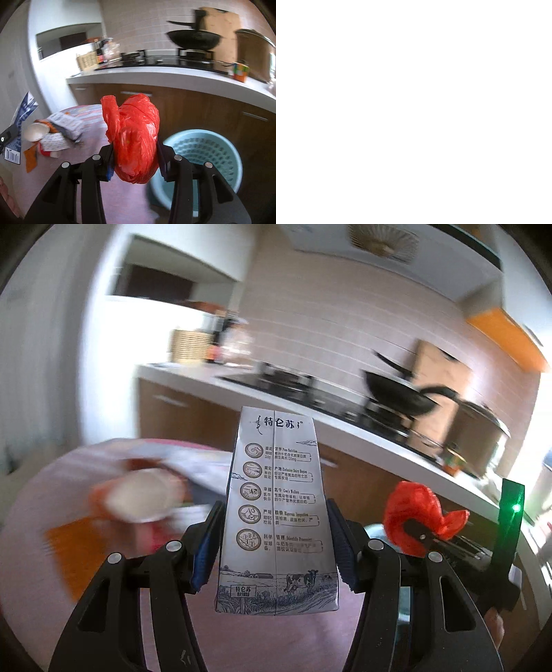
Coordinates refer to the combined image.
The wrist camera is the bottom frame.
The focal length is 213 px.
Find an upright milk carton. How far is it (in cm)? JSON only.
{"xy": [276, 510], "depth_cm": 10.6}
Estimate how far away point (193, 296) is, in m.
1.01
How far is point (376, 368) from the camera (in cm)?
88.6
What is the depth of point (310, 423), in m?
0.15
